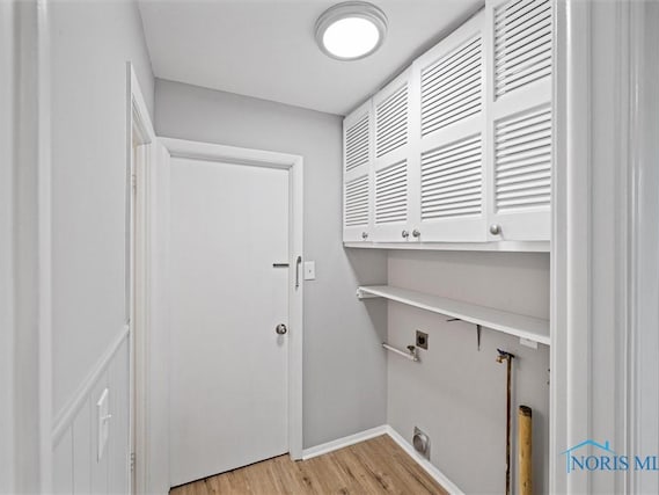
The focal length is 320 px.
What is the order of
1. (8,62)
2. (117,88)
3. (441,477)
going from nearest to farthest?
(8,62) → (117,88) → (441,477)

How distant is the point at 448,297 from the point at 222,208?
4.63 ft

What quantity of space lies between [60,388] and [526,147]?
1.29 m

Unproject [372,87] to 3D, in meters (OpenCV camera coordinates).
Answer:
(0.24, -0.92, 1.84)

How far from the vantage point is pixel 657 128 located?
1.78ft

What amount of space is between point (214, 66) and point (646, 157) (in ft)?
5.63

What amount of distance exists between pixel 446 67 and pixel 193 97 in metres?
1.35

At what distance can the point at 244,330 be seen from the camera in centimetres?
196

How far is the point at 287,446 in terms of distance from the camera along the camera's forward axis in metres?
2.08

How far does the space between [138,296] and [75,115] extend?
129cm

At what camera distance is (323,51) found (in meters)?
1.43

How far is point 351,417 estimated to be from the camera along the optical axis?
223cm

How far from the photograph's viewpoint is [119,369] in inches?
36.1

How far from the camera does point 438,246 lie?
1422mm

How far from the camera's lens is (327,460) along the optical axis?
2020mm

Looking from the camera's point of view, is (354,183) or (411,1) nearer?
(411,1)

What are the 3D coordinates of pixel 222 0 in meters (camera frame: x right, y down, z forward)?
(-0.40, -0.92, 1.17)

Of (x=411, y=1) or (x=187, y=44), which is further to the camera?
(x=187, y=44)

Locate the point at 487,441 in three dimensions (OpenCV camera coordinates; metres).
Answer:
(0.77, 0.95, 1.58)

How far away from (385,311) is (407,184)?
1.09 meters

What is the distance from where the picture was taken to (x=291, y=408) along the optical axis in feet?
6.74

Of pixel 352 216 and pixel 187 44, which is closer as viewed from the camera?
pixel 187 44

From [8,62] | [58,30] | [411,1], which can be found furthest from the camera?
[411,1]
